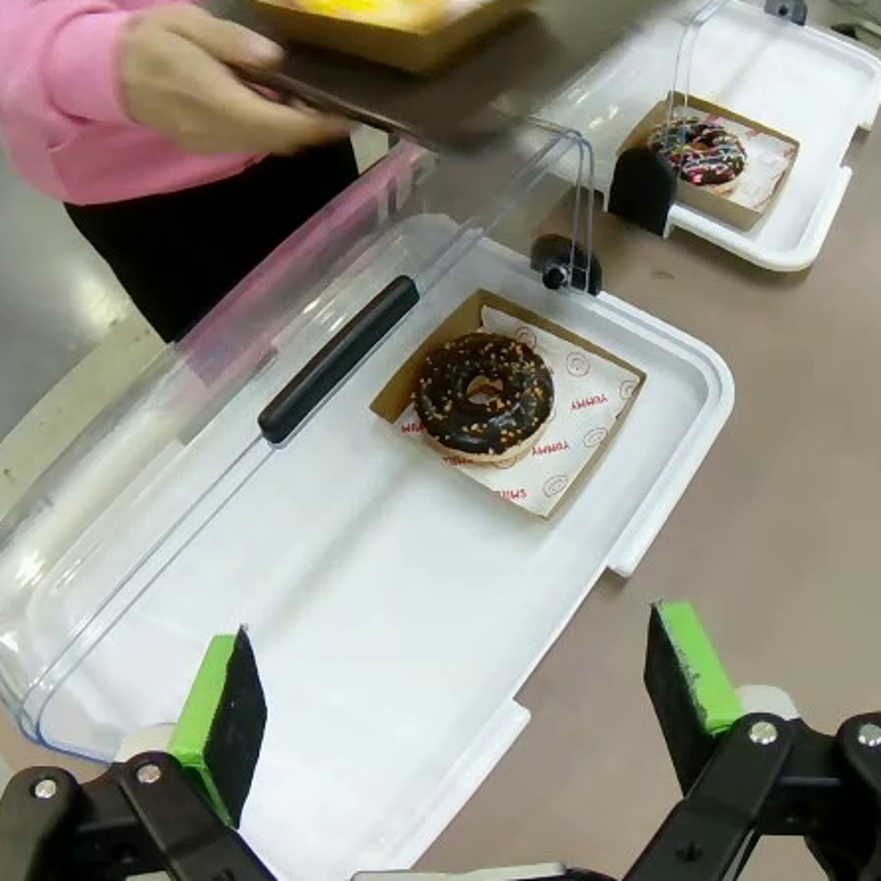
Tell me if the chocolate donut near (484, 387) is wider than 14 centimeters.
no

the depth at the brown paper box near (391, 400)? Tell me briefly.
The range from the camera to the brown paper box near (391, 400) is 48.2 centimeters.

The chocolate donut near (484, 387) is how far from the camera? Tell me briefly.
Seen from the camera, the chocolate donut near (484, 387) lies at a depth of 48.2 centimeters.

